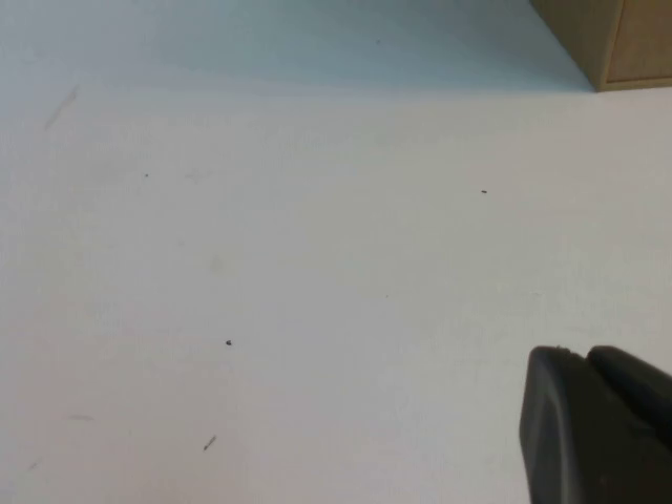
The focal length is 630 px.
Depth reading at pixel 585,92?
42.3 cm

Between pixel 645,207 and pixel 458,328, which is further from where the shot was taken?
pixel 645,207

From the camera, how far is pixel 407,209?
34.1 cm

